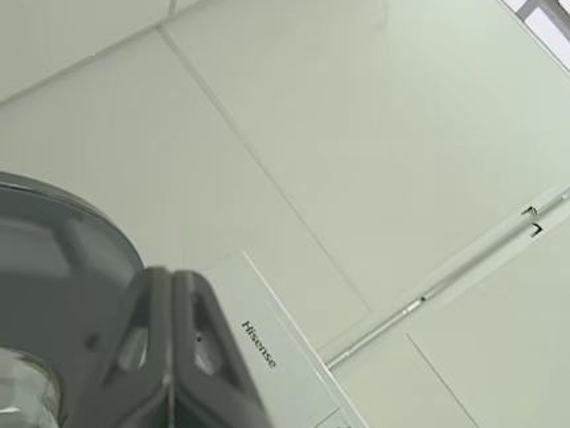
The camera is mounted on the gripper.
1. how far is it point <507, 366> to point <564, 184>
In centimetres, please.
29.6
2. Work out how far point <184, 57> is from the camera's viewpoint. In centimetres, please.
100.7
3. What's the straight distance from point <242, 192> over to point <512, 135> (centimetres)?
43.5
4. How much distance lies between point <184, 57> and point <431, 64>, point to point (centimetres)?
39.3
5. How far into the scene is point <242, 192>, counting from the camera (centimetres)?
97.3
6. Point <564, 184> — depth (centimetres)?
108.1
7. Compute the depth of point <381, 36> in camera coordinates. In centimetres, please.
108.2
